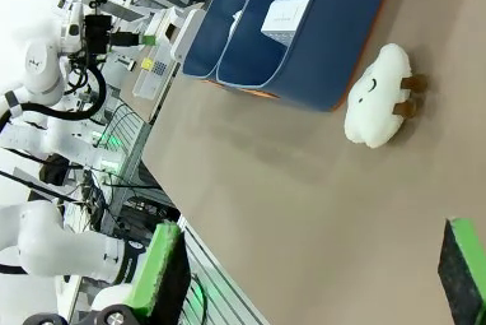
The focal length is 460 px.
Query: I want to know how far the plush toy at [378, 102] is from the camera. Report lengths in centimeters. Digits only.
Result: 42
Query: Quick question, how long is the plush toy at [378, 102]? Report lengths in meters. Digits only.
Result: 0.09
